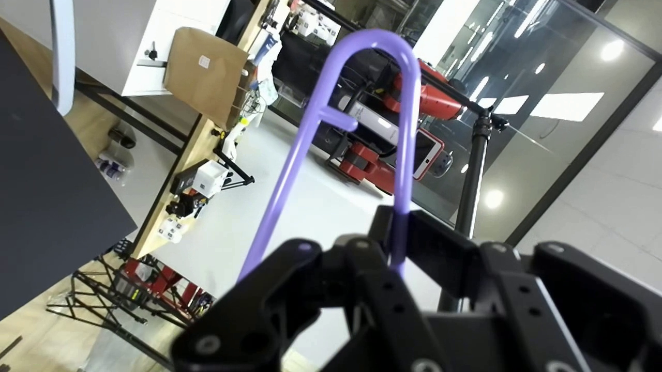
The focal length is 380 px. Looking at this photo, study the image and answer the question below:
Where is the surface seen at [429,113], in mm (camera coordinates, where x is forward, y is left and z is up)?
(2272, -576, 444)

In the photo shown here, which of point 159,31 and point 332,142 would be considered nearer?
point 159,31

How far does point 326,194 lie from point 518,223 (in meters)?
1.643

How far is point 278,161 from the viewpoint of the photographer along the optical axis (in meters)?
2.173

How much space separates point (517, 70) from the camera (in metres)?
4.272

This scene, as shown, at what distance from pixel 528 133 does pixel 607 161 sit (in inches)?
45.40

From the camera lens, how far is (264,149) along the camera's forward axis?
2.174m

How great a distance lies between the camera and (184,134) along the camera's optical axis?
2.128m

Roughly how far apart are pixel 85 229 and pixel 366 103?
1.740 metres

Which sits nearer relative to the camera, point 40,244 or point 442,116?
point 40,244

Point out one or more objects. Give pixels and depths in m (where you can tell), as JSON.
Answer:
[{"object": "black pole", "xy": [473, 181], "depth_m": 0.541}, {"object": "purple hanger", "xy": [285, 181]}]

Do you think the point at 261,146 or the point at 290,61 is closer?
the point at 290,61

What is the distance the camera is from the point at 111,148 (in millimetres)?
2287

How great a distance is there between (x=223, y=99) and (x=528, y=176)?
265.0cm

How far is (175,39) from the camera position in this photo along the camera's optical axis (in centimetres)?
130.6

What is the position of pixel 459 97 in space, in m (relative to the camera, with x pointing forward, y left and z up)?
(0.765, -0.255, 0.183)

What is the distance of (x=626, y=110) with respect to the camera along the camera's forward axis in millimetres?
2534

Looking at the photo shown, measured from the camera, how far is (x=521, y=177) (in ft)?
10.412
